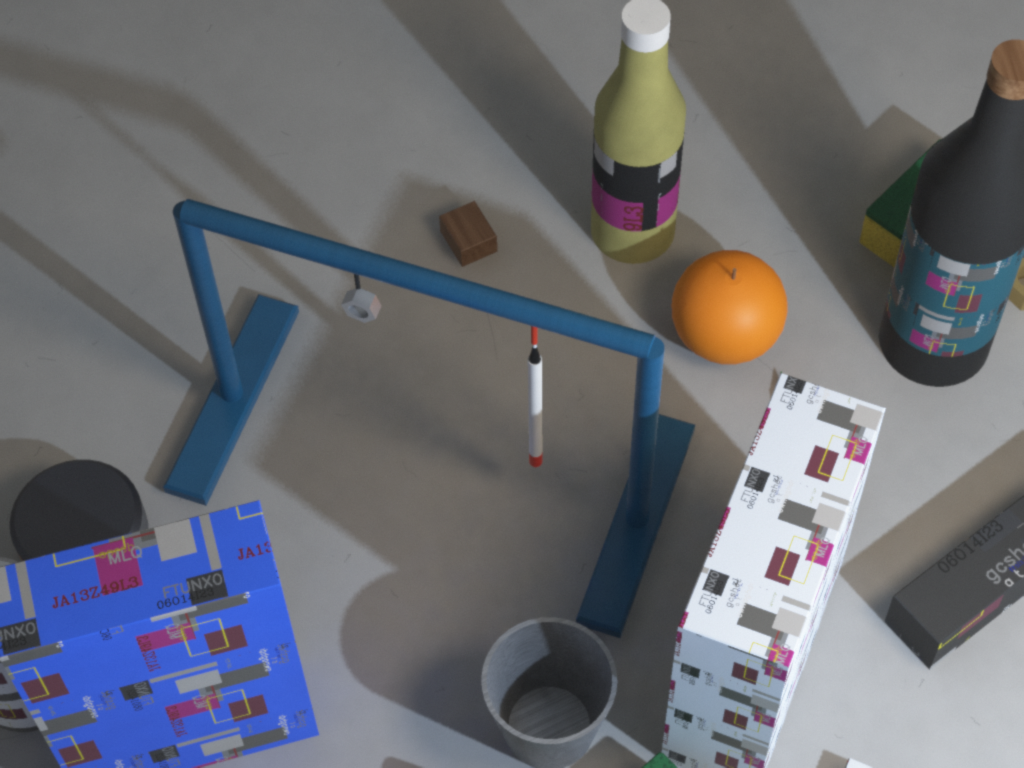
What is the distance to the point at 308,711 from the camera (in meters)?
1.28

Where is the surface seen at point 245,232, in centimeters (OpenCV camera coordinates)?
(-15.5, -8.8, 123.0)

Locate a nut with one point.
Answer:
(361, 305)

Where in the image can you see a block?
(468, 233)

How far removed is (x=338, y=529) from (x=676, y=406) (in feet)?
0.80

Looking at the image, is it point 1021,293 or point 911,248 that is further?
point 1021,293

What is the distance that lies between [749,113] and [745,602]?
52.6 centimetres

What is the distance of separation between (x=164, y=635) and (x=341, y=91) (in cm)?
56.2

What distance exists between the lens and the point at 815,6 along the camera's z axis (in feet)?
5.27

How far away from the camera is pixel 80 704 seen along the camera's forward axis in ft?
3.87

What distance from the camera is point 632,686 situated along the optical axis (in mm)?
1330

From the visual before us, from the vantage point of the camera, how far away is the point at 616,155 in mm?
1388

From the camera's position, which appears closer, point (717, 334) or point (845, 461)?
point (845, 461)

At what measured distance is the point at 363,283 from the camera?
148.5 centimetres

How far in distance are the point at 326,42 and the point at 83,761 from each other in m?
0.60

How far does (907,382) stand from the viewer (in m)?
1.44

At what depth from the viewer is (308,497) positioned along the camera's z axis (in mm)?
1400

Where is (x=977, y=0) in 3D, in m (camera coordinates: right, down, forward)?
(0.353, -0.291, 1.607)

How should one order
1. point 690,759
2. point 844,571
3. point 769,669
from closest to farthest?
point 769,669
point 690,759
point 844,571
